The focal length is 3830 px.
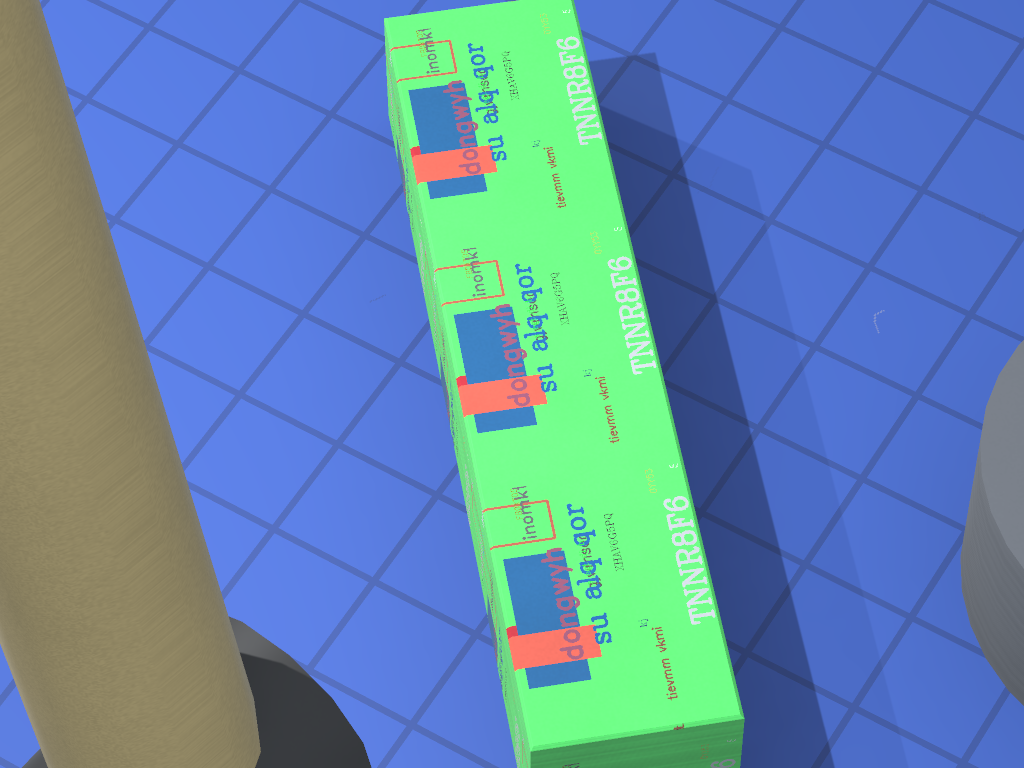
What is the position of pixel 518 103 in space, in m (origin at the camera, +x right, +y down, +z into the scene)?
(0.002, -0.067, 0.916)

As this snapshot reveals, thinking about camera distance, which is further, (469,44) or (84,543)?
(469,44)

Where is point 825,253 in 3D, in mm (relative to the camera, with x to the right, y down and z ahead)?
(77, -32, 939)

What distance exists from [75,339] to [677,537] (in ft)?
0.862

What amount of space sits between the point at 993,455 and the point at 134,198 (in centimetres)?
23.3

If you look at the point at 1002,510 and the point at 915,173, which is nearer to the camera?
the point at 1002,510

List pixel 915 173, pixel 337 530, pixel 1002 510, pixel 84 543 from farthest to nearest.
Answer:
pixel 915 173, pixel 337 530, pixel 1002 510, pixel 84 543

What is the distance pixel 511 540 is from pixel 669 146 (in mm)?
152

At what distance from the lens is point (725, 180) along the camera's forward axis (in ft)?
3.122

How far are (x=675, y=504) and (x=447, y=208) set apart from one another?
9.7cm

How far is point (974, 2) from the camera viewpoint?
984 millimetres

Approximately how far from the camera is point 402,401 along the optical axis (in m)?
0.914

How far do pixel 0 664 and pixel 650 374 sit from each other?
0.162m

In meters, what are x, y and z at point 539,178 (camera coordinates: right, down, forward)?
(0.006, -0.048, 0.903)

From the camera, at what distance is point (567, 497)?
2.794ft

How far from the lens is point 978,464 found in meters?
0.852

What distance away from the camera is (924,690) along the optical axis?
868 millimetres

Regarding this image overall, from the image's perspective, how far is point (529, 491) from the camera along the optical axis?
853 millimetres

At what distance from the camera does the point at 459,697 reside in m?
0.868

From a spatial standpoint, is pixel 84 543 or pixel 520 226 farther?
pixel 520 226

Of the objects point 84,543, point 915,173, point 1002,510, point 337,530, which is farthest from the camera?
point 915,173

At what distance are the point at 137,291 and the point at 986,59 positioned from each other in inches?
8.80

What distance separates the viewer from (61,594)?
2.131 feet
